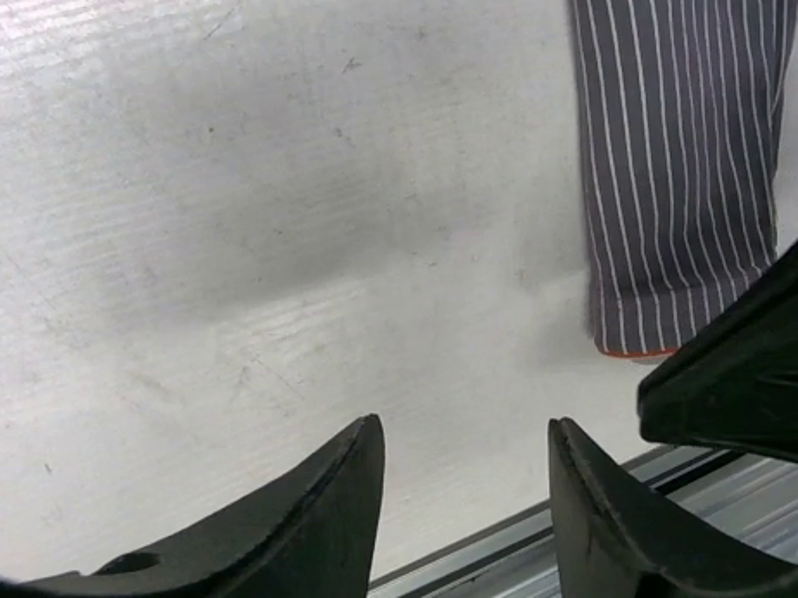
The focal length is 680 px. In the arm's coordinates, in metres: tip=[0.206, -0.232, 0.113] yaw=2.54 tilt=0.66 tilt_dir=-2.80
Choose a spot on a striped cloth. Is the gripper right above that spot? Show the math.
Striped cloth: pixel (684, 12)
Where the gripper would land: (360, 305)
Error right in the image ≈ 0.120 m
Error up in the image ≈ 0.095 m
Image right, in the arm's axes = (cos(yaw), sin(yaw)) = (cos(2.54), sin(2.54)) = (-0.824, 0.566)
Image up, in the arm's axes = (-sin(yaw), cos(yaw)) = (-0.566, -0.824)
Move = error right * image right + error up * image up = 0.120 * (-0.824, 0.566) + 0.095 * (-0.566, -0.824) = (-0.153, -0.010) m
Goal = tip + move = (0.206, -0.232) + (-0.153, -0.010) = (0.053, -0.242) m
Distance to move = sqrt((-0.153)^2 + (-0.010)^2) = 0.153 m
Lined up (within 0.02 m)? 0.153 >= 0.02, so no
